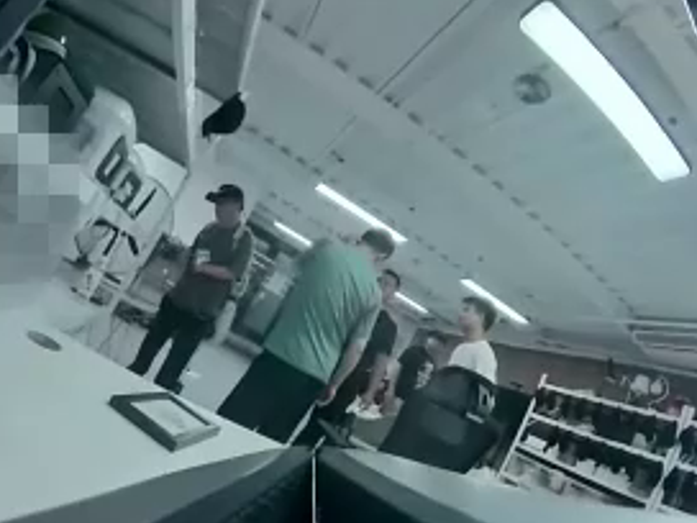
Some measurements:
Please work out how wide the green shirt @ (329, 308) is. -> 0.43 meters
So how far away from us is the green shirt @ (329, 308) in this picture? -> 1.78 meters
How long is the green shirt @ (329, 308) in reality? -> 0.64 meters
